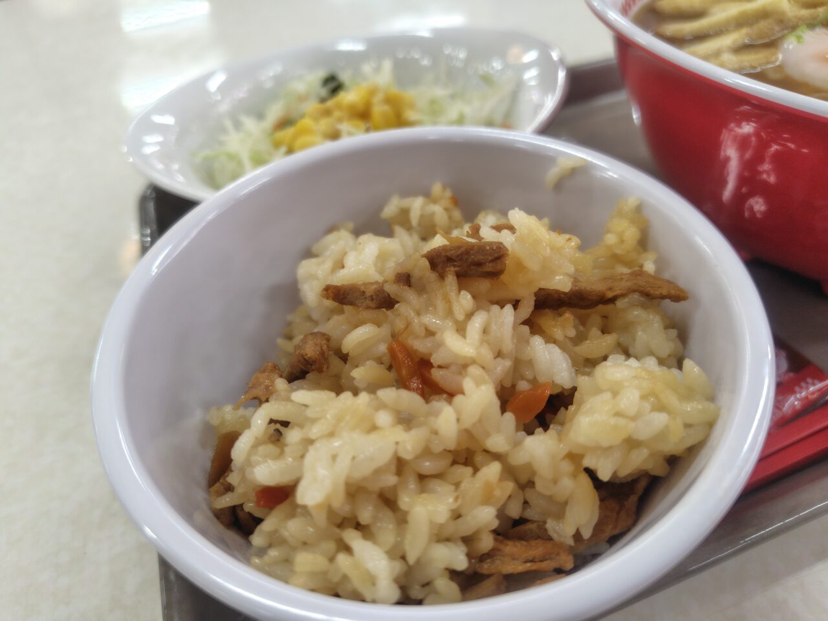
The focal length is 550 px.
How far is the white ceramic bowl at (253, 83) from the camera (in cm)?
22.0
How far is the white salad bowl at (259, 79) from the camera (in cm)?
22.0
